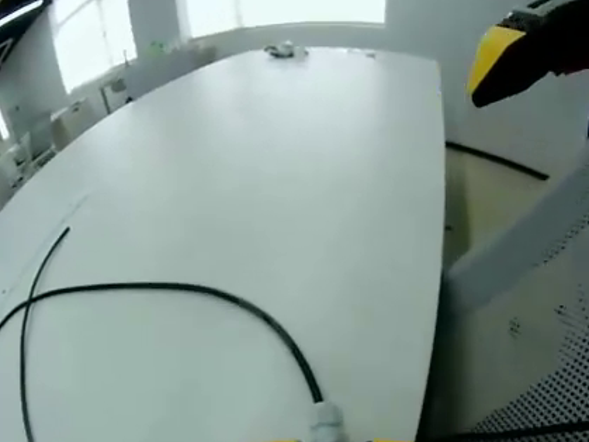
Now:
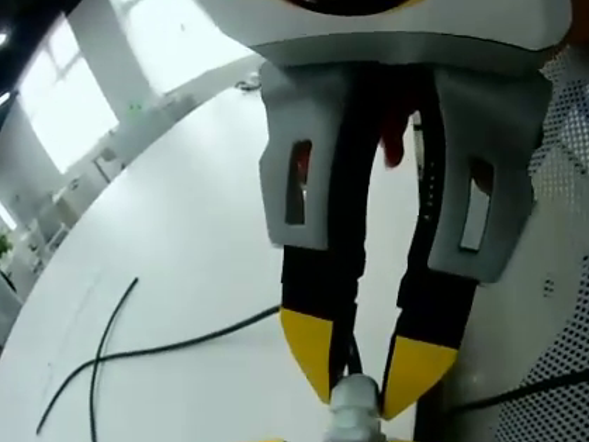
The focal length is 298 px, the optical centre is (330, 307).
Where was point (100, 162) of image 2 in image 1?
[107, 91]
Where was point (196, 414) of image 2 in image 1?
[154, 400]
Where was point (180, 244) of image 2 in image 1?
[169, 196]
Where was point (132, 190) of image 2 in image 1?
[128, 128]
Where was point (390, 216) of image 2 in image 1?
[407, 228]
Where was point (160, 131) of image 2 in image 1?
[175, 75]
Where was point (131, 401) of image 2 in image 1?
[80, 365]
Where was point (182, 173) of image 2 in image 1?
[187, 121]
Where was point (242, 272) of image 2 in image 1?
[234, 246]
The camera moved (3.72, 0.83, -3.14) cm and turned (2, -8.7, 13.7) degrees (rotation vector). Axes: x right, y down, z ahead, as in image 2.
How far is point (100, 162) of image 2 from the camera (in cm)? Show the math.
Same point in image 1: (107, 91)
Lens distortion: too large to triangulate
Estimated depth ≈ 204.5 cm
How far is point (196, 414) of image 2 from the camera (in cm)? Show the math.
Same point in image 1: (154, 400)
Lens distortion: too large to triangulate
Estimated depth ≈ 23.5 cm
